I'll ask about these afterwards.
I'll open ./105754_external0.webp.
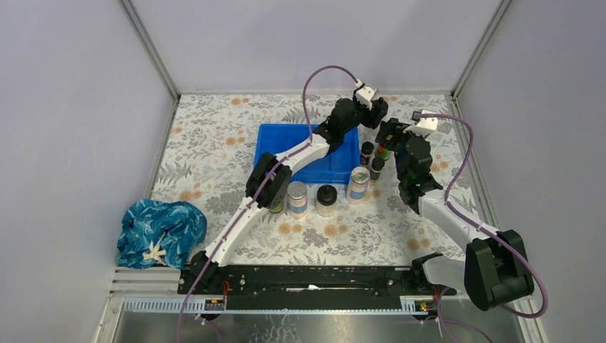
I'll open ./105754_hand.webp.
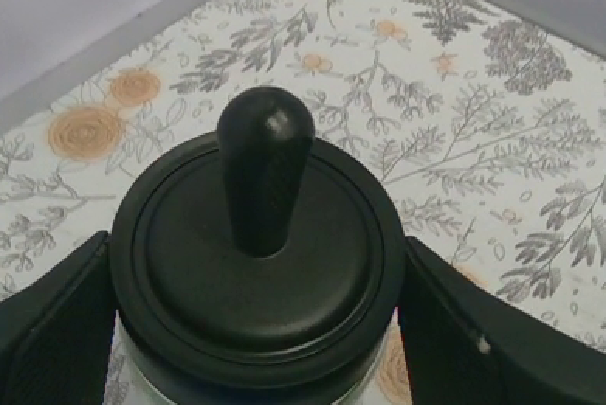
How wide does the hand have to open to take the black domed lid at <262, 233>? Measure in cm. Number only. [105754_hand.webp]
6.1
